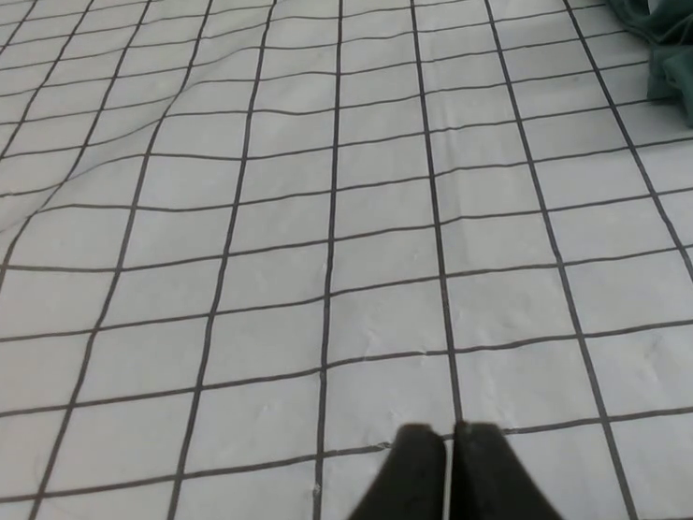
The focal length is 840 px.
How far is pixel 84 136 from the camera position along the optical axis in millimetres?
495

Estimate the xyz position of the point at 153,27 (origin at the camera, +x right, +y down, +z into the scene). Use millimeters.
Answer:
(-131, -160, 601)

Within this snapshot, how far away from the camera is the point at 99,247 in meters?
0.402

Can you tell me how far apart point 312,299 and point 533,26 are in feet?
0.844

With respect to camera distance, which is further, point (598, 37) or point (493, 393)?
point (598, 37)

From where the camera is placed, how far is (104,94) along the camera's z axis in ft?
1.745

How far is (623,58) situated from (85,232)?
295 mm

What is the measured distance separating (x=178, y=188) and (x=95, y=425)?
150 millimetres

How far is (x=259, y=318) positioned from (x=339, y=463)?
8.5 centimetres

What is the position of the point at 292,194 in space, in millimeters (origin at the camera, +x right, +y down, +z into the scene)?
(-26, -32, 413)

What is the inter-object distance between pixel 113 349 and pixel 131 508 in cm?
8.1

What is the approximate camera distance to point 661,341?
0.964 feet

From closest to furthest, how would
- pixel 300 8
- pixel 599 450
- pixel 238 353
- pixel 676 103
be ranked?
1. pixel 599 450
2. pixel 238 353
3. pixel 676 103
4. pixel 300 8

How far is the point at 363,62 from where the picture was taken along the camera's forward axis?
0.510m

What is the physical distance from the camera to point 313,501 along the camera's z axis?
0.889 feet

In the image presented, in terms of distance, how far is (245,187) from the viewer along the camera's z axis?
424 mm

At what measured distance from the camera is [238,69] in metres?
0.519

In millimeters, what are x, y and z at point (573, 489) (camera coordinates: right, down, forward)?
(70, 71, 255)

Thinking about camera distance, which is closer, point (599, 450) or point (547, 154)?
point (599, 450)

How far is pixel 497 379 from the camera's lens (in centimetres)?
29.6

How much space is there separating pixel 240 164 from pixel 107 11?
26.7 cm

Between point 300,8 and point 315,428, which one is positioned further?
point 300,8

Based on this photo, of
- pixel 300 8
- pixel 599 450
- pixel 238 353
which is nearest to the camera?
pixel 599 450
